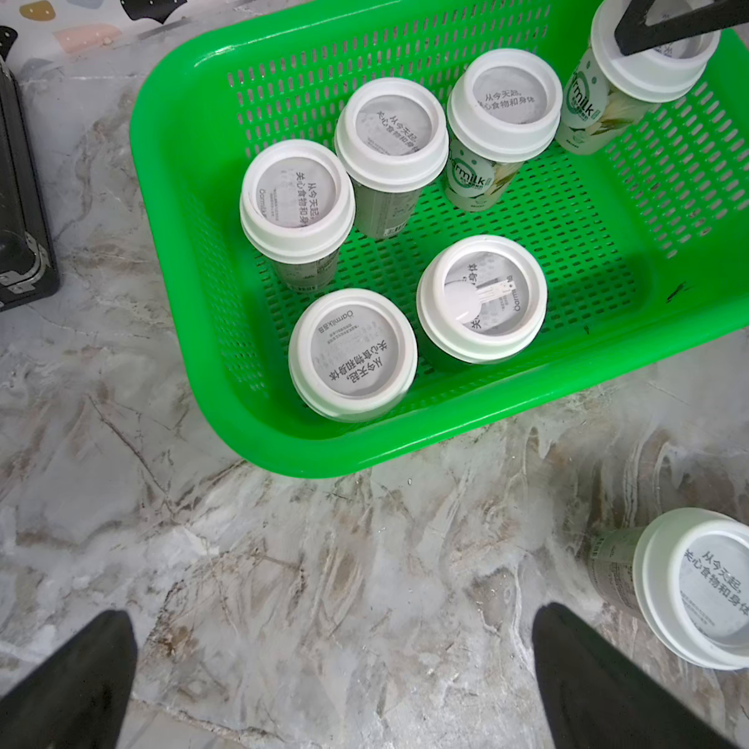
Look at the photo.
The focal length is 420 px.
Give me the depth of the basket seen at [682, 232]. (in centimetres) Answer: About 29.5 centimetres from the camera.
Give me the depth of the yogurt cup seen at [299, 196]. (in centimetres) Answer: About 24.8 centimetres from the camera.
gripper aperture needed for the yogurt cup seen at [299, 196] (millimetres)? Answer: Somewhere near 66 millimetres.
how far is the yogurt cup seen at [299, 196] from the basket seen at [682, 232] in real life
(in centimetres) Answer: I get 27.0 centimetres.
